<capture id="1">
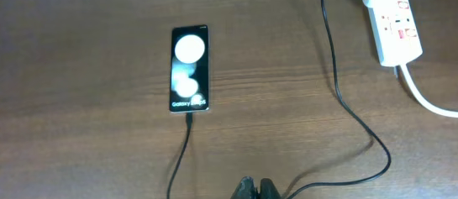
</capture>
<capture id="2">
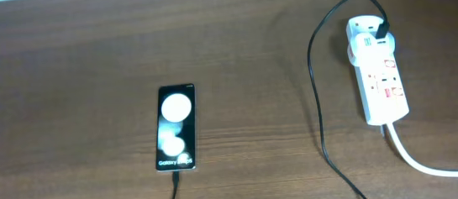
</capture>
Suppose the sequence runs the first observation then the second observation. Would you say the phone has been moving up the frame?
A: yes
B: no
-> B
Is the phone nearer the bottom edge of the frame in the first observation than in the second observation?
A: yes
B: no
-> B
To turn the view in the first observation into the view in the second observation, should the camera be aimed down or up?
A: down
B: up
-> B
